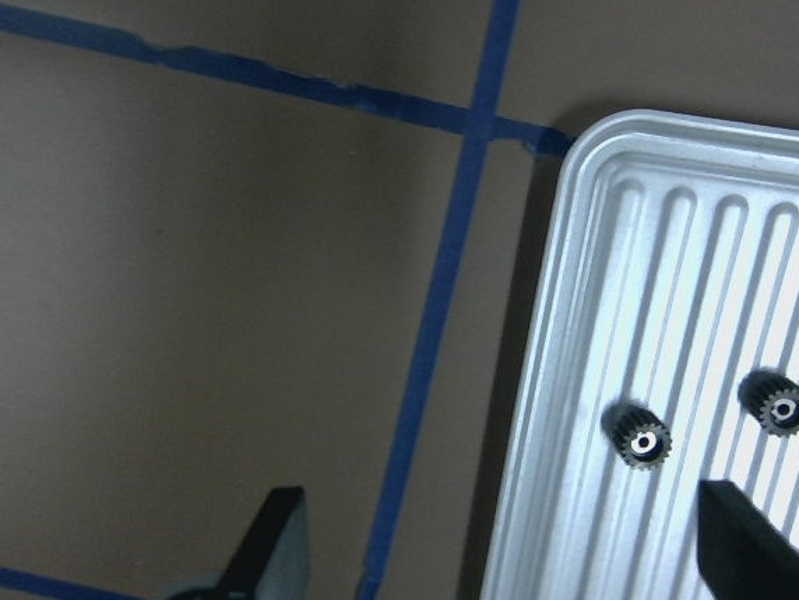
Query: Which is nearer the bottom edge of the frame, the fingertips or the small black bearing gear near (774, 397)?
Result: The fingertips are closer to the bottom edge than the small black bearing gear near (774, 397).
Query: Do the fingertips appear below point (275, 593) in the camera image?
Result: No.
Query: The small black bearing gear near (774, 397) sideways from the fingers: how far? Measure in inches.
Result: 4.5 inches to the right.
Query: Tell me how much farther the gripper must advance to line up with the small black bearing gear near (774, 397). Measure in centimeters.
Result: 9.1 centimeters.
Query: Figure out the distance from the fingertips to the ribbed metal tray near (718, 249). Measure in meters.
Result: Looks like 0.145 meters.
